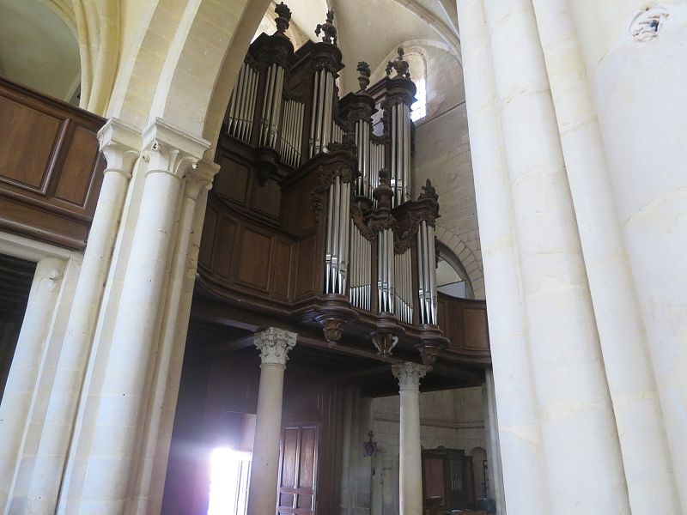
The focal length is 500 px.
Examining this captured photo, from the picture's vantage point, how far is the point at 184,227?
415cm

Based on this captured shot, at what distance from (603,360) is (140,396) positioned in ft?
9.85

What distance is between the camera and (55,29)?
7.25 meters

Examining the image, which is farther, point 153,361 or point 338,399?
point 338,399

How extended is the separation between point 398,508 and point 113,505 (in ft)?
25.4

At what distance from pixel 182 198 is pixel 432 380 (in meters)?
6.50

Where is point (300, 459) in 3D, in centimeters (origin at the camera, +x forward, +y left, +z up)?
(877, 75, -356)

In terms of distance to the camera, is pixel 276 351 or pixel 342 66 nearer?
pixel 276 351

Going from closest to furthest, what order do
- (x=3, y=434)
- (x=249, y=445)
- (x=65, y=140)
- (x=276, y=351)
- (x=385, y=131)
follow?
(x=3, y=434) < (x=65, y=140) < (x=276, y=351) < (x=249, y=445) < (x=385, y=131)

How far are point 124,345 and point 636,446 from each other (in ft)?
10.2

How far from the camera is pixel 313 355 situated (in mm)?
7965

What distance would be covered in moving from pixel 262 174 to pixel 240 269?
197 cm

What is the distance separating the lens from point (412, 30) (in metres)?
13.0

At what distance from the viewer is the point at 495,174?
166cm

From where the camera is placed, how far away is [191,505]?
21.9ft

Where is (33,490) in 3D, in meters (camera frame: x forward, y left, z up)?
(3.12, 1.94, -1.46)

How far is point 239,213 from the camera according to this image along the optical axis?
5.79m

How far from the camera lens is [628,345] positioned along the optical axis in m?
1.12

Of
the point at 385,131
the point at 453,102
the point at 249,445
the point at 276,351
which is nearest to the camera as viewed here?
the point at 276,351

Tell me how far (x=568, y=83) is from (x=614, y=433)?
967mm

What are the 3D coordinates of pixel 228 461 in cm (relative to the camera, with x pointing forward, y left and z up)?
(919, 211, -376)

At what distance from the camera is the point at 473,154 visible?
177 cm

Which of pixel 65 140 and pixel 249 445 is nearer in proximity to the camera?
pixel 65 140
